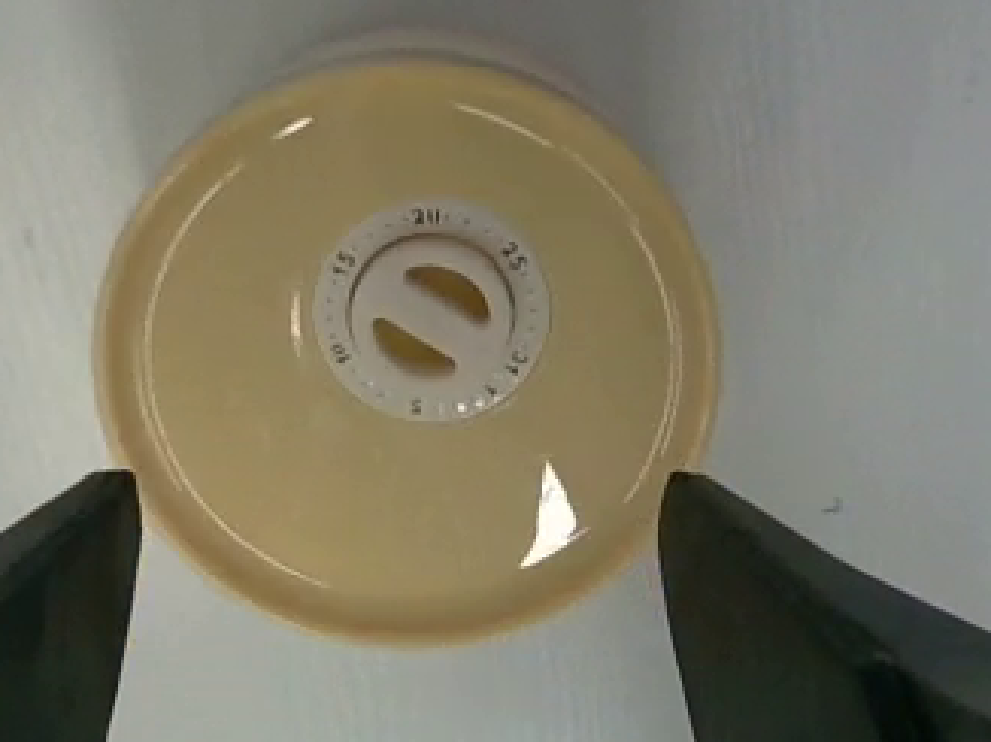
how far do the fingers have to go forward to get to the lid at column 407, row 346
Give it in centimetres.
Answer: 5.8 centimeters.
